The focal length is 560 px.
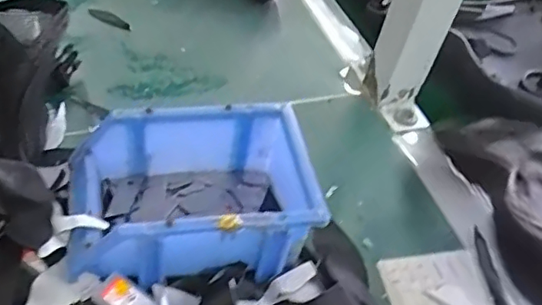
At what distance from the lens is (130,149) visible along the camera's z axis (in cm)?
44.9

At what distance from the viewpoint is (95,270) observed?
372 millimetres

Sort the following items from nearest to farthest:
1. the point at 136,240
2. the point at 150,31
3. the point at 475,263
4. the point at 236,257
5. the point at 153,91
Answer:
1. the point at 136,240
2. the point at 236,257
3. the point at 475,263
4. the point at 153,91
5. the point at 150,31

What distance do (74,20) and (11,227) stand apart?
1.118 feet

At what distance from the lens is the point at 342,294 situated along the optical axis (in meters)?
0.404

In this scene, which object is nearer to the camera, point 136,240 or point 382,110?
point 136,240

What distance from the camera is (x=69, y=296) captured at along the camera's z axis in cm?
37.4

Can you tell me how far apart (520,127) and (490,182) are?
8.8 centimetres

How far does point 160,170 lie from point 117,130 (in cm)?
5.9

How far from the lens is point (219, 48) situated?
0.657 meters

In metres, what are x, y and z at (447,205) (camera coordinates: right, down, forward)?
(0.149, 0.047, 0.512)

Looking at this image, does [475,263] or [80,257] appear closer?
[80,257]

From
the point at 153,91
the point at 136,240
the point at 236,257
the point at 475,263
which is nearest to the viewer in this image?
the point at 136,240

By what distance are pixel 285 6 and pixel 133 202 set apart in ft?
1.199

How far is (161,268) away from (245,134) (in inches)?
5.41

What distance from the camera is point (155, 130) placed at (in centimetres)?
44.2

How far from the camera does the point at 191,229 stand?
0.361 meters

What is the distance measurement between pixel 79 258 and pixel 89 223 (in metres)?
0.027

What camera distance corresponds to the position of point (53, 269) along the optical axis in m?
0.385

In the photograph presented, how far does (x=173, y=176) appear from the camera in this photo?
1.563 feet

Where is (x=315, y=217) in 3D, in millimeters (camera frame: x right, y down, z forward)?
(29, 44, 384)

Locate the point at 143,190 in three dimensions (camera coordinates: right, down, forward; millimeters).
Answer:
(-108, 32, 462)

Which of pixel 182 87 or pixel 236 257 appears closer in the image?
pixel 236 257
